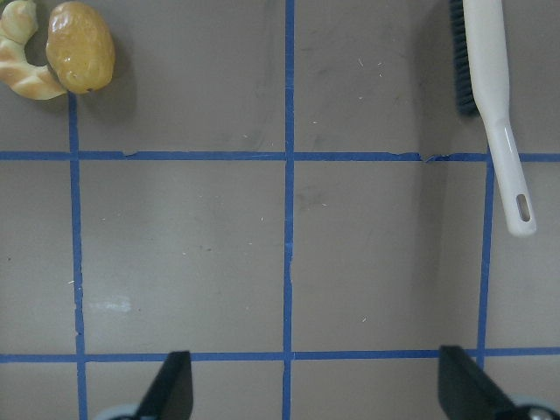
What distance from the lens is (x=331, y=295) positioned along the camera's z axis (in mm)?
484

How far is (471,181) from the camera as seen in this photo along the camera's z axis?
0.477m

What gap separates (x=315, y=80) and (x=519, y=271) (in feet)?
1.098

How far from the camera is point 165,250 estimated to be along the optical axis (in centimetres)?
47.2

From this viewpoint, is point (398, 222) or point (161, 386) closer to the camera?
point (161, 386)

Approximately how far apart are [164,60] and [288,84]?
0.141 m

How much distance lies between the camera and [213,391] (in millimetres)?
491

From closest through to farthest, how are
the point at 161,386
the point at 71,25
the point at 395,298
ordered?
the point at 161,386
the point at 71,25
the point at 395,298

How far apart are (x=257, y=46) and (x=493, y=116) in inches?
10.29

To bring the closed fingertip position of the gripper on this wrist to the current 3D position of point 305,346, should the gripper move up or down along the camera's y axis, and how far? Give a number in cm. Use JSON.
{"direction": "down", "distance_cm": 10.4}

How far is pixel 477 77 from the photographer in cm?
41.7

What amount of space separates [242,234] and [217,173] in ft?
0.251

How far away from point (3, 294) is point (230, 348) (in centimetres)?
27.1

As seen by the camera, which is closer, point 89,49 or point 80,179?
point 89,49

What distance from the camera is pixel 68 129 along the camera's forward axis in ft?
1.500

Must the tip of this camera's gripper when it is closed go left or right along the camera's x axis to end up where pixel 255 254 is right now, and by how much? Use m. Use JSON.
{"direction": "left", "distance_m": 0.043}

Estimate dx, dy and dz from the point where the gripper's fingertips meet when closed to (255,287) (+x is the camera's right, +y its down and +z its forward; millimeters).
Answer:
(-43, 32, 320)

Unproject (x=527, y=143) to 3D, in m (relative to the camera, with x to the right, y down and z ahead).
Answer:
(0.289, -0.079, 0.475)

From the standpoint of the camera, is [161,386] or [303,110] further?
[303,110]

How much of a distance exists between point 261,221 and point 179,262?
0.106 metres

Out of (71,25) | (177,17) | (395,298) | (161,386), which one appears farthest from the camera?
(395,298)

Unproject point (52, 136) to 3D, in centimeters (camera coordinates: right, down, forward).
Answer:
(-25.9, -8.4, 45.7)

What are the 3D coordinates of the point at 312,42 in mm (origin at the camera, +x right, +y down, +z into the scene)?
(36, -190, 456)

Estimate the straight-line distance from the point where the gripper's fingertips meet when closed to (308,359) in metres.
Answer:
0.352

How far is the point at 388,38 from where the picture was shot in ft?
1.503

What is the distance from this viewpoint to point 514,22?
1.511ft

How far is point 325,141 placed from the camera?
1.531 feet
